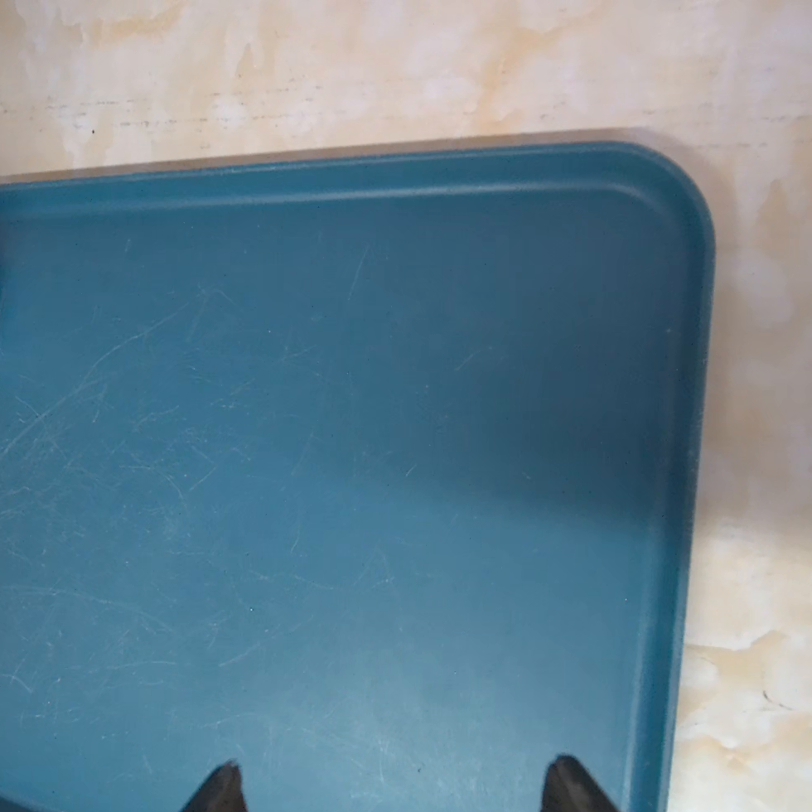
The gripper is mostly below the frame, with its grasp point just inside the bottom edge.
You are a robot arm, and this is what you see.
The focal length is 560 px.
am I lined up on the tray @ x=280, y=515 to within 3.1 cm
no
In the direction the gripper is pointing, how far off is the tray in cm?
Close to 12.4 cm.
